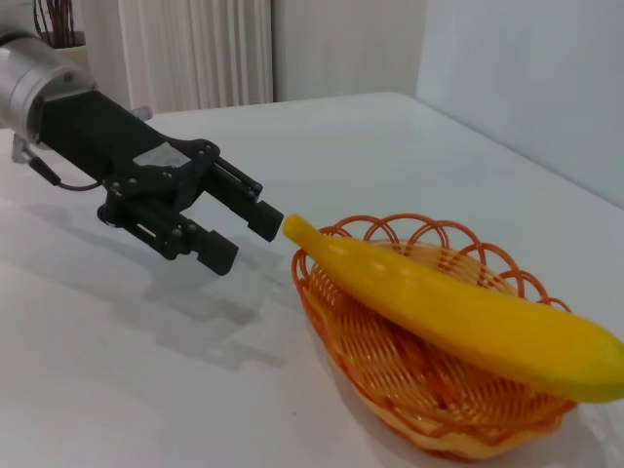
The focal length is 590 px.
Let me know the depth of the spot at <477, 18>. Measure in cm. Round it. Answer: About 63 cm
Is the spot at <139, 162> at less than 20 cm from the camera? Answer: No
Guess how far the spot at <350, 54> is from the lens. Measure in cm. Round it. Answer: About 124 cm
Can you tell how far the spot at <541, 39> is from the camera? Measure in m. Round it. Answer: About 0.56 m
